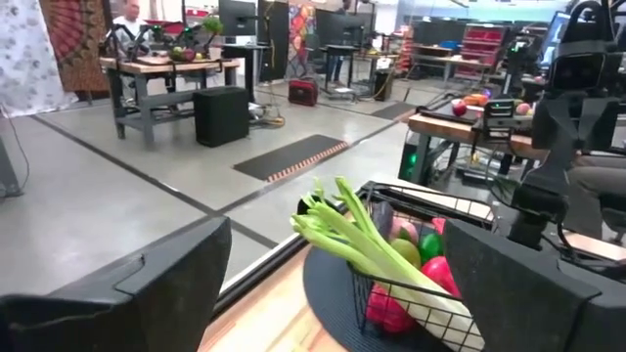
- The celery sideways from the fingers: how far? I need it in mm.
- Probably 37mm right.
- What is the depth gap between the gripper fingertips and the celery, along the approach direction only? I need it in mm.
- I'd say 248mm.
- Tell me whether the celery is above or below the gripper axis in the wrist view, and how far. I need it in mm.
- Offset is 152mm down.
